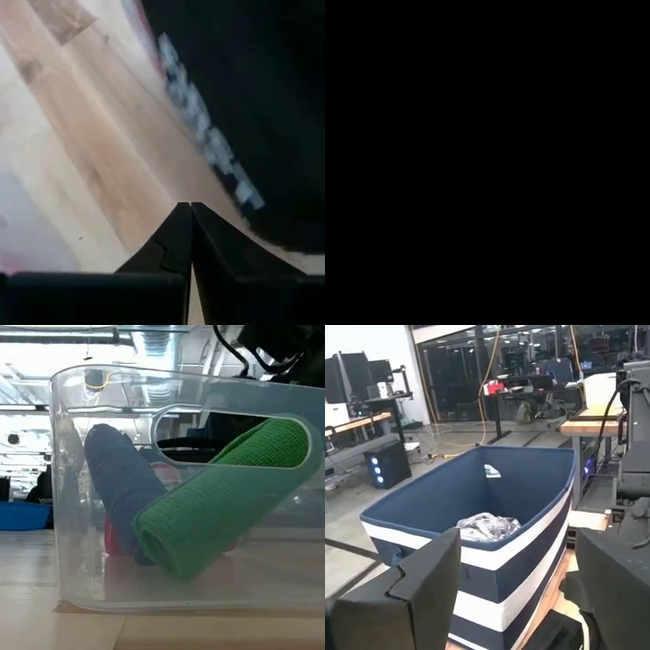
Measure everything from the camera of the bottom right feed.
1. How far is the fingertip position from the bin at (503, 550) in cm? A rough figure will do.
27
